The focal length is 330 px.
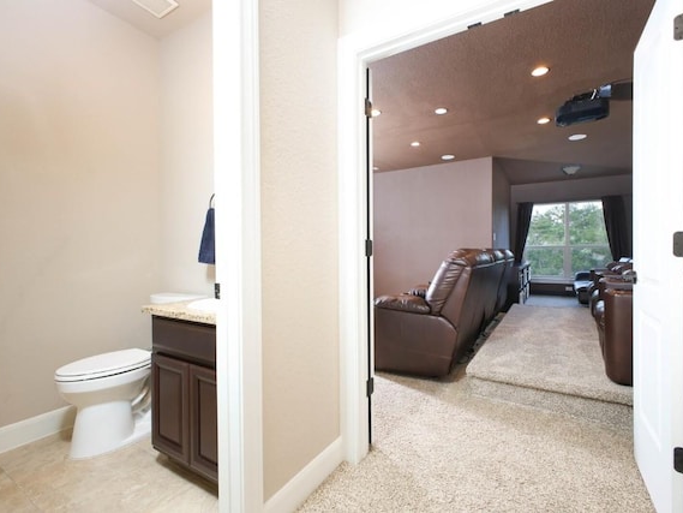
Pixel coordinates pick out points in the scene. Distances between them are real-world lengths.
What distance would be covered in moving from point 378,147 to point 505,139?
1729 mm

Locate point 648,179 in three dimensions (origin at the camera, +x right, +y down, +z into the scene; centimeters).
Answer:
(132, -33, 143)

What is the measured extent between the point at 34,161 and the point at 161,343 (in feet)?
4.77

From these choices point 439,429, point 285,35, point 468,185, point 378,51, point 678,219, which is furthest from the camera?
point 468,185

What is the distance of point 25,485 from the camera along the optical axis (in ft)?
5.16

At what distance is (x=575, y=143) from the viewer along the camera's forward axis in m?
4.66

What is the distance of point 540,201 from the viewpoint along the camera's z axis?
25.9 feet

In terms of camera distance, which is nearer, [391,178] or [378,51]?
[378,51]

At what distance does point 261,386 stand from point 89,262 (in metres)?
1.79

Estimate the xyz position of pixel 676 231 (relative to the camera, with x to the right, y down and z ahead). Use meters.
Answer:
(1.15, -0.09, 1.14)

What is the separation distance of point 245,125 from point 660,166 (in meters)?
1.58

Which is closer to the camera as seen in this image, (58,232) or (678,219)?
(678,219)

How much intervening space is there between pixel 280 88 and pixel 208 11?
1.57 meters

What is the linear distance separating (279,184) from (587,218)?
876 cm

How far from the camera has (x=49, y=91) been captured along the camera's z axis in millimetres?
2058

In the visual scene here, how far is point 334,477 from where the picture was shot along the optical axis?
1562 mm

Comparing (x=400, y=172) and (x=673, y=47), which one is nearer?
(x=673, y=47)

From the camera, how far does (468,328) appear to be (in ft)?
9.43

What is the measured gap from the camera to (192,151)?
241cm

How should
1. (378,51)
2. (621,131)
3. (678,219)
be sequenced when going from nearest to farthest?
1. (678,219)
2. (378,51)
3. (621,131)

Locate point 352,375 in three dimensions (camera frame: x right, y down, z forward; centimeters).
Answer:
(5, 60, 167)

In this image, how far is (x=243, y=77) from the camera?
44.8 inches

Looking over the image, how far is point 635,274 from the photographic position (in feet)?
5.19
